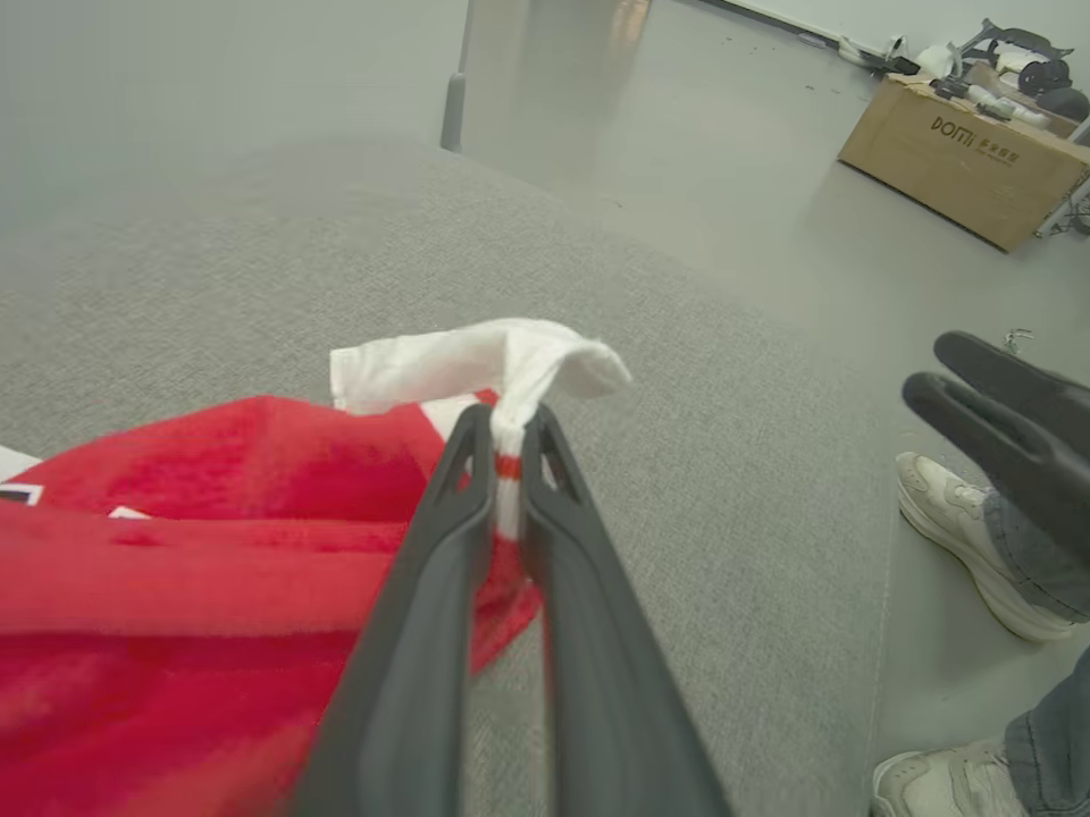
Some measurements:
* **the cardboard box at (969, 160) length:** 0.57 m
* **the cardboard box at (969, 160) distance from lens:** 1.49 m
